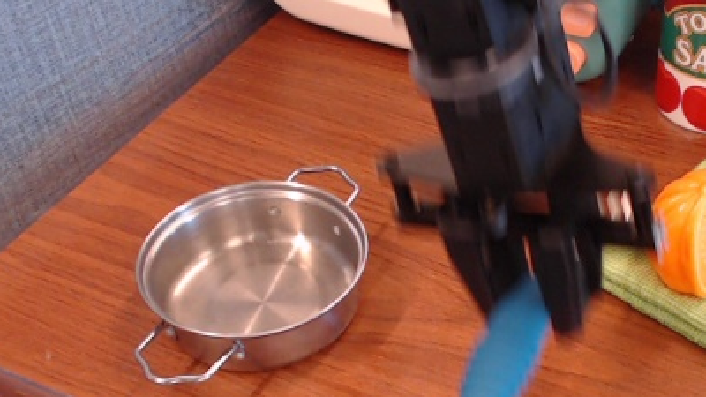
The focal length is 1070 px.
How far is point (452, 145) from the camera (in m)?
0.342
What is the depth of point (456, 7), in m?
0.301
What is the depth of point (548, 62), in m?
0.337
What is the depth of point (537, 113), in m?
0.336
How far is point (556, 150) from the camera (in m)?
0.354
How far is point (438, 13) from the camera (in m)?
0.304
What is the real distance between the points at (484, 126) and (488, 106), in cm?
0.8
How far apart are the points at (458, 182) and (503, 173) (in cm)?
2.2
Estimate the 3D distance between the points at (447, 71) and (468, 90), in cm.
1.2
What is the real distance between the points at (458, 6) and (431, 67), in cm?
2.4
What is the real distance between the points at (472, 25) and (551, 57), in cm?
4.3
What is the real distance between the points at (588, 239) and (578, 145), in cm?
3.1
